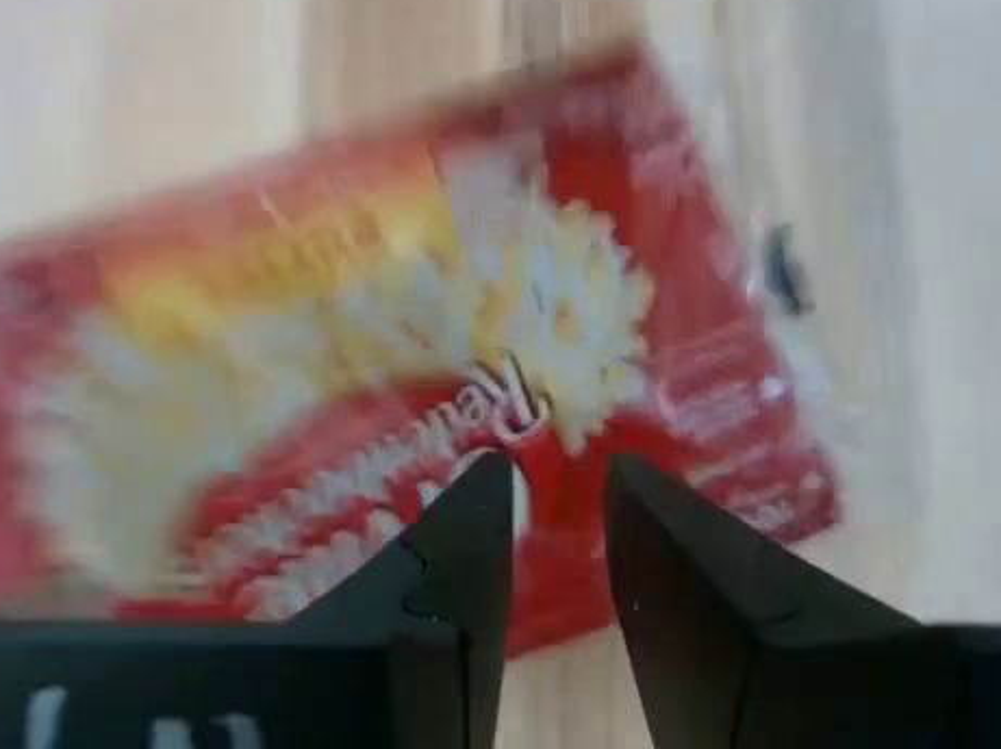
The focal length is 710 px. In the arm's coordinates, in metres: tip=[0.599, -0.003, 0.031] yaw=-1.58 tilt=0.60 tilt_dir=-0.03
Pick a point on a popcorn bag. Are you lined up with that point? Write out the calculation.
Popcorn bag: at (198, 381)
Where the gripper would land, going straight down: (547, 489)
Gap right in the image: about -0.067 m
Gap up in the image: about 0.020 m
Image right, in the arm's axes = (cos(yaw), sin(yaw)) = (cos(-1.58), sin(-1.58)) = (-0.009, -1.000)
Image up, in the arm's axes = (-sin(yaw), cos(yaw)) = (1.000, -0.009)
Move = gap right * image right + gap up * image up = -0.067 * (-0.009, -1.000) + 0.020 * (1.000, -0.009) = (0.021, 0.067) m
Target = tip + move = (0.599, -0.003) + (0.021, 0.067) = (0.620, 0.064) m
Distance to move = sqrt(0.021^2 + 0.067^2) = 0.070 m
Lined up (within 0.02 m)? 0.070 >= 0.02, so no
